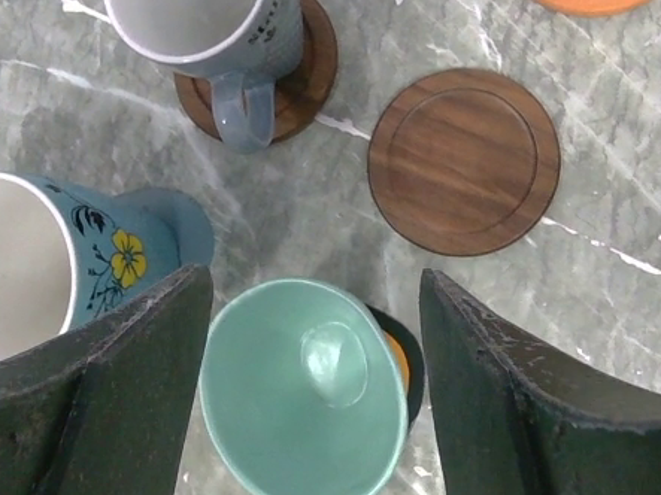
So is the teal cup @ 302,395 further from the camera than 71 cm, would you say? Yes or no? -> No
Between pixel 242,452 and the teal cup @ 302,395, how far is it in cm? Number only. -> 4.9
Determine whether pixel 73,327 or pixel 469,70 is closer to the camera. -> pixel 73,327
quick q: pixel 81,158 under 20 cm from the cam? Yes or no? -> No
I'd like the distance from the camera to pixel 242,452. Give it in cm. Number only. -> 25.0
